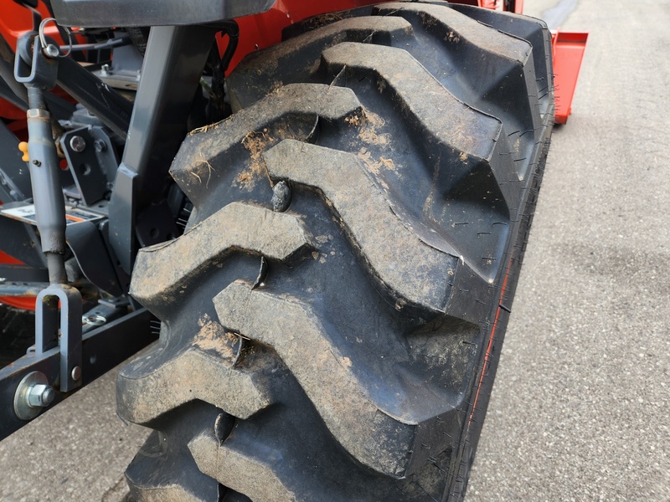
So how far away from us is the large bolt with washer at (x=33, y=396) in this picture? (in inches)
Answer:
29.3
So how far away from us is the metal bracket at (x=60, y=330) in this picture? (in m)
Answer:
0.796
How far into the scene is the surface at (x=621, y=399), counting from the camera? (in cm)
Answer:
110.0
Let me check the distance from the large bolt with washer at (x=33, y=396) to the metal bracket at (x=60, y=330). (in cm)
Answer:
7.7
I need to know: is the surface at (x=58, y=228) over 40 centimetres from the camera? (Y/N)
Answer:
Y
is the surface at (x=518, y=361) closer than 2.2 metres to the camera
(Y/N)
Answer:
Y
